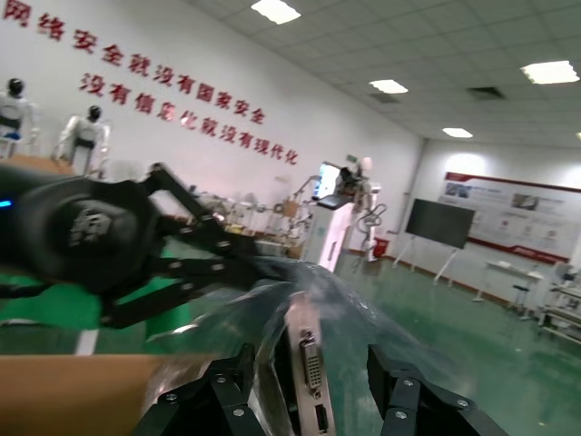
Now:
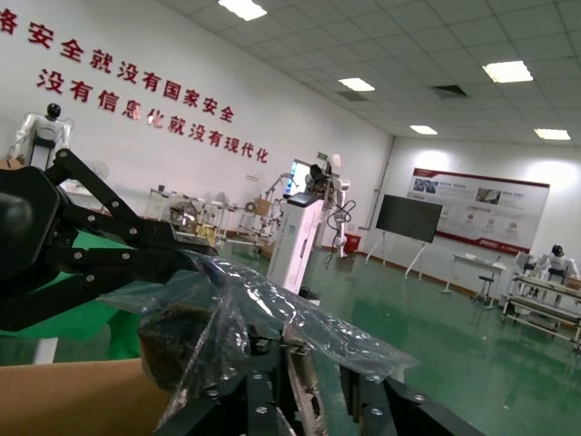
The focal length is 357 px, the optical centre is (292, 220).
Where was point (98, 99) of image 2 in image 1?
[135, 101]
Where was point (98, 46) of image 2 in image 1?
[137, 51]
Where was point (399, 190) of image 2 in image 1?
[430, 194]
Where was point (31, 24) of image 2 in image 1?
[76, 31]
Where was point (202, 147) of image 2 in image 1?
[233, 148]
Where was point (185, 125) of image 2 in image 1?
[217, 127]
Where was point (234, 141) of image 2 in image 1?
[264, 142]
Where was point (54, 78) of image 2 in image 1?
[96, 82]
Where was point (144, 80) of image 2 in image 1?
[179, 83]
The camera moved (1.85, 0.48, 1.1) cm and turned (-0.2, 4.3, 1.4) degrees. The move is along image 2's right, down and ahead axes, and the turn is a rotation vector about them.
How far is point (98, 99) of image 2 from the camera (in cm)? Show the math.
Same point in image 1: (135, 101)
Lens distortion: small
With the camera's turn undone = (135, 101) rotated by (0.2, -4.3, -1.4) degrees = (99, 99)
Disparity in x = 99 - 98 = 1 px, too small to triangulate
Depth ~ 513.7 cm
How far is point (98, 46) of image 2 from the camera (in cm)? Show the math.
Same point in image 1: (137, 51)
Lens distortion: small
With the camera's turn undone = (137, 51) rotated by (0.2, -4.3, -1.4) degrees = (99, 47)
Disparity in x = 99 - 98 = 1 px, too small to triangulate
Depth ~ 497.7 cm
